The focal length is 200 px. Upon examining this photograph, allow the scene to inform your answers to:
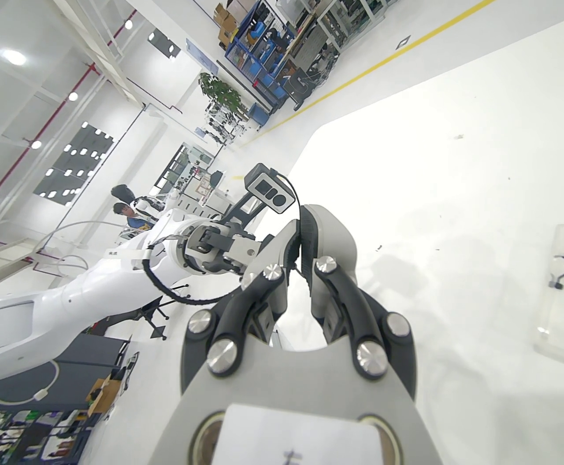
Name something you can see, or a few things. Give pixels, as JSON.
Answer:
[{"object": "zip tie", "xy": [299, 270]}]

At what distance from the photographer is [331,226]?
104 millimetres

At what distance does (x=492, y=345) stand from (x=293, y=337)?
0.859 ft

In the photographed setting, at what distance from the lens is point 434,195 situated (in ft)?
0.922

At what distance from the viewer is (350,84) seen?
2.498m

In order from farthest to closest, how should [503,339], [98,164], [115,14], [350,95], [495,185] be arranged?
1. [98,164]
2. [115,14]
3. [350,95]
4. [495,185]
5. [503,339]

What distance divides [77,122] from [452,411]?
7.604m

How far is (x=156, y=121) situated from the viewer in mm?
5410

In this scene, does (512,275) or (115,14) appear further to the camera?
(115,14)

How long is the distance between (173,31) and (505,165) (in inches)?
214.43

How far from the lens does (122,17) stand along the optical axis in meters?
4.291

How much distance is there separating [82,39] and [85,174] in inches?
112.93

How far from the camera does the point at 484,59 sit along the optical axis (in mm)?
336

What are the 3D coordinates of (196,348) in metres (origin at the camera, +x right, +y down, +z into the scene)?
(-0.033, 0.042, 0.063)

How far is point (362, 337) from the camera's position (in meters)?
0.061

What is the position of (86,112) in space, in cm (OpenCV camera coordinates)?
(-523.7, -260.0, 483.8)

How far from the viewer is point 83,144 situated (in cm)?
486.3

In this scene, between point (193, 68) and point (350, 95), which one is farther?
point (193, 68)
